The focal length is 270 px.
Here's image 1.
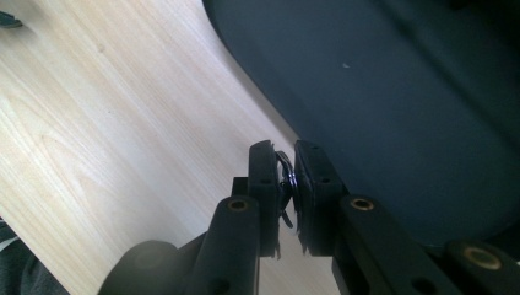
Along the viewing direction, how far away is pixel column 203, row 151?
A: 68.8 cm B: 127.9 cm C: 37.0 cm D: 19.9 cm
D
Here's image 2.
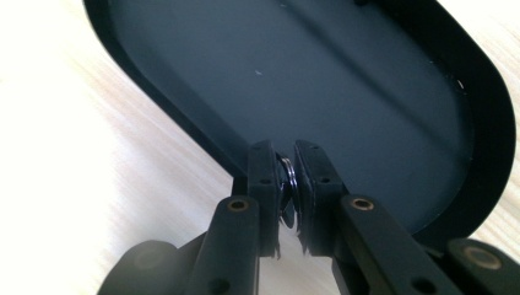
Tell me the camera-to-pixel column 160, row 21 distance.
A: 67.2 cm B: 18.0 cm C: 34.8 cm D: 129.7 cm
B
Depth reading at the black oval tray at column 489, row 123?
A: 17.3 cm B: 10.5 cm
A
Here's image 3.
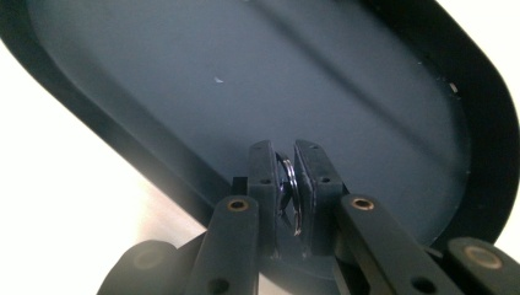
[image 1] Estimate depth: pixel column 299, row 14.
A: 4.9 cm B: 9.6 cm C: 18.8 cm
C
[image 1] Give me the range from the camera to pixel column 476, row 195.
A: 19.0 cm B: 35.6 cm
A
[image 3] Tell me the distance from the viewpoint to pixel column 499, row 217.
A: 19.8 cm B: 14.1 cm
B
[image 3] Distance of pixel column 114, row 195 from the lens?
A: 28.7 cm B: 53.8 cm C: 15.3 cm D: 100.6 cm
C
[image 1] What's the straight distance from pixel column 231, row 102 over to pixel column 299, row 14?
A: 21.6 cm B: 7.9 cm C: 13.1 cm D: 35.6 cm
B
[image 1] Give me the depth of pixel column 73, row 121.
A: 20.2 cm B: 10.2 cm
A
